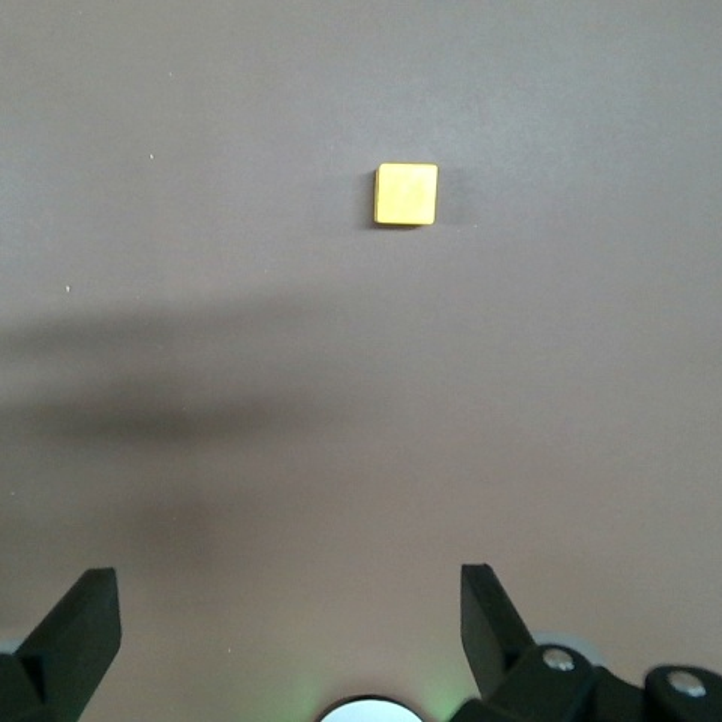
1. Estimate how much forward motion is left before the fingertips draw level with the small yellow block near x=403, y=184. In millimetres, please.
369 millimetres in the pointing direction.
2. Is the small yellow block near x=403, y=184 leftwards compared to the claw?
no
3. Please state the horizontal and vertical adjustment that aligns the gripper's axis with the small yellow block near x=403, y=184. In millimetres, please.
Move the gripper 80 millimetres to the right and 176 millimetres up.
